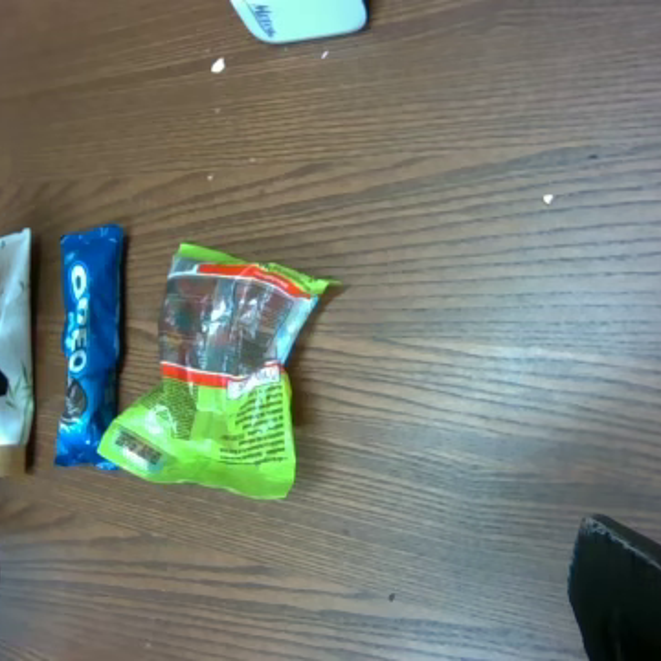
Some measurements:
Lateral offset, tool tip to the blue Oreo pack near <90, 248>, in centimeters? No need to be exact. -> left: 15 centimeters
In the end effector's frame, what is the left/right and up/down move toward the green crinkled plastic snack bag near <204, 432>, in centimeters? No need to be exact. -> left: 5 centimeters and down: 15 centimeters
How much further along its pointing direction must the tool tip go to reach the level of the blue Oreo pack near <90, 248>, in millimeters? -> approximately 386 millimeters
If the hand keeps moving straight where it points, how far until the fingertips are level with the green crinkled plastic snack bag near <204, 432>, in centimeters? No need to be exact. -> approximately 26 centimeters
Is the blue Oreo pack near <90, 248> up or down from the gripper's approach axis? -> down
